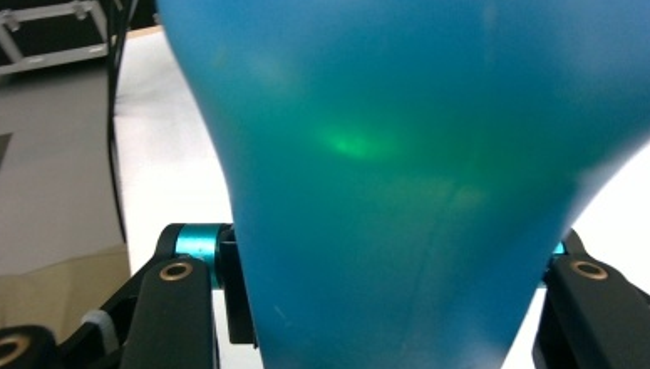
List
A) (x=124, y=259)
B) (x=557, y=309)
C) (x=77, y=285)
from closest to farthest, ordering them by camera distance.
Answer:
(x=557, y=309) < (x=77, y=285) < (x=124, y=259)

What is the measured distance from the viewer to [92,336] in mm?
66

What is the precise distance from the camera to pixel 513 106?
0.043 meters

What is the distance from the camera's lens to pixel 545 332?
0.251ft

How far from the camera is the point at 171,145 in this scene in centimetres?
38.4

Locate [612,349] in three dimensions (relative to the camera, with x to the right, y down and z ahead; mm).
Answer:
(43, 24, 54)

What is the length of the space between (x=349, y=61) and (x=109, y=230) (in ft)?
4.439

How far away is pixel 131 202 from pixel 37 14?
1.978 m

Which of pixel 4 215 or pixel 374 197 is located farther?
pixel 4 215

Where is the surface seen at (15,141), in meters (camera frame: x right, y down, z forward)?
(-1.344, -0.186, 1.549)

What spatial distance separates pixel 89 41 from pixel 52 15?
173 mm

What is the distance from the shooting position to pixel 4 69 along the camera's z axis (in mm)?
1758

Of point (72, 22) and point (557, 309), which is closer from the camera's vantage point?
point (557, 309)

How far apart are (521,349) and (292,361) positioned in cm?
21.0

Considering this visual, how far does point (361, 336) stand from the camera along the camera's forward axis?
2.57 inches

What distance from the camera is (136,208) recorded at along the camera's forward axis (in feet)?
1.049

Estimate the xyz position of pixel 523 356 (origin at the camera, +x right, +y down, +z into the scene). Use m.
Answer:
(0.122, 0.106, 0.225)

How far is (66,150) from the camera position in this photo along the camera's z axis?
1496 millimetres

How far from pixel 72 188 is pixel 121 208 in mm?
1260

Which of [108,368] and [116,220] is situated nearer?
[108,368]

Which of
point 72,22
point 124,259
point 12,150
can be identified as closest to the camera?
point 124,259

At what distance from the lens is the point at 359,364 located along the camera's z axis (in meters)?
0.070

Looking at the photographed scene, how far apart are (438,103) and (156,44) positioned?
0.635 m
